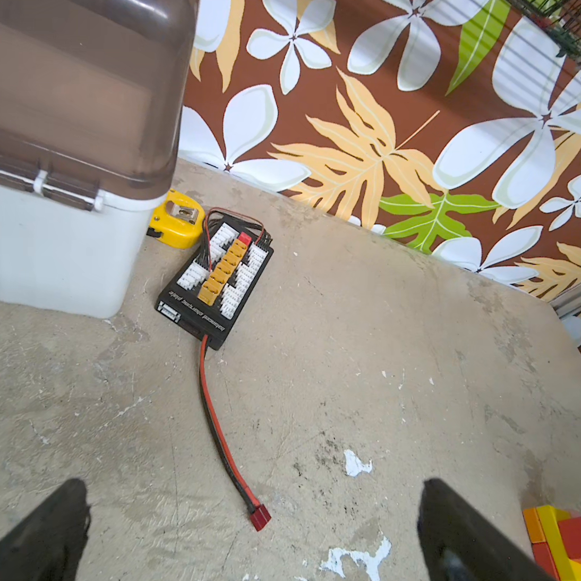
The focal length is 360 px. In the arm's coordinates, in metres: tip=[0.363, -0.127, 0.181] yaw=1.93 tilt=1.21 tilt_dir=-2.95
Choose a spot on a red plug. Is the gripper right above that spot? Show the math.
Red plug: at (262, 516)
Spot straight below the gripper: (131, 573)
Error right in the picture ~ 0.082 m
Error up in the picture ~ 0.032 m
Picture right, in the arm's axes = (cos(yaw), sin(yaw)) = (cos(1.93), sin(1.93)) = (-0.352, 0.936)
Picture up, in the arm's axes = (-sin(yaw), cos(yaw)) = (-0.936, -0.352)
Move = error right * picture right + error up * picture up = 0.082 * (-0.352, 0.936) + 0.032 * (-0.936, -0.352) = (-0.059, 0.065) m
Goal = tip + move = (0.363, -0.127) + (-0.059, 0.065) = (0.304, -0.062) m
Length of the move = sqrt((-0.059)**2 + 0.065**2) = 0.088 m
Lined up (within 0.02 m)? 0.088 >= 0.02, so no
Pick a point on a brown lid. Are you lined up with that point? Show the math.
Brown lid: at (45, 71)
Spot straight below the gripper: (131, 573)
Error right in the picture ~ -0.096 m
Error up in the picture ~ 0.137 m
Picture right, in the arm's axes = (cos(yaw), sin(yaw)) = (cos(1.93), sin(1.93)) = (-0.352, 0.936)
Picture up, in the arm's axes = (-sin(yaw), cos(yaw)) = (-0.936, -0.352)
Move = error right * picture right + error up * picture up = -0.096 * (-0.352, 0.936) + 0.137 * (-0.936, -0.352) = (-0.094, -0.138) m
Goal = tip + move = (0.363, -0.127) + (-0.094, -0.138) = (0.269, -0.265) m
Length of the move = sqrt((-0.094)**2 + (-0.138)**2) = 0.167 m
Lined up (within 0.02 m)? 0.167 >= 0.02, so no
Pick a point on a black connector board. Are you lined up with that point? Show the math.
Black connector board: at (205, 319)
Spot straight below the gripper: (131, 573)
Error right in the picture ~ 0.024 m
Error up in the picture ~ 0.168 m
Picture right, in the arm's axes = (cos(yaw), sin(yaw)) = (cos(1.93), sin(1.93)) = (-0.352, 0.936)
Picture up, in the arm's axes = (-sin(yaw), cos(yaw)) = (-0.936, -0.352)
Move = error right * picture right + error up * picture up = 0.024 * (-0.352, 0.936) + 0.168 * (-0.936, -0.352) = (-0.166, -0.037) m
Goal = tip + move = (0.363, -0.127) + (-0.166, -0.037) = (0.197, -0.164) m
Length of the move = sqrt((-0.166)**2 + (-0.037)**2) = 0.170 m
Lined up (within 0.02 m)? 0.170 >= 0.02, so no
